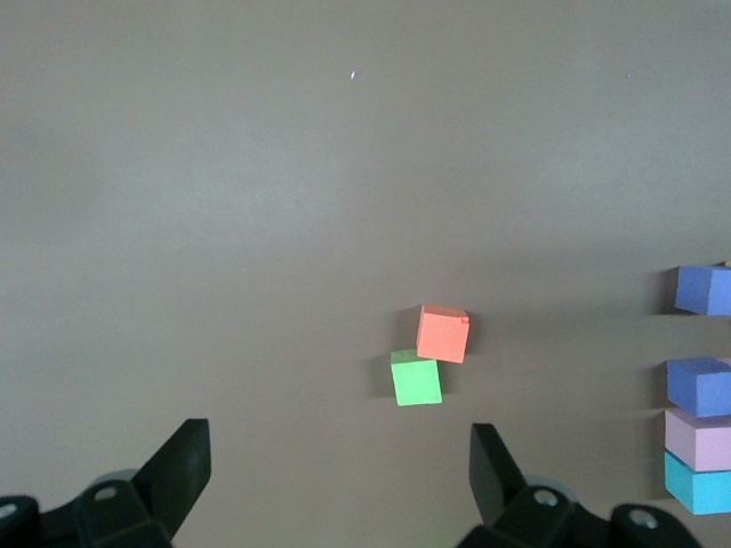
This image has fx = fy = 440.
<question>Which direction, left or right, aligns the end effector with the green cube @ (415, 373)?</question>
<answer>right</answer>
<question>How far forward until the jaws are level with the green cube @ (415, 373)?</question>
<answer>41.7 centimetres</answer>
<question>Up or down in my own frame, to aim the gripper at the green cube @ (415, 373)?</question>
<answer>down</answer>
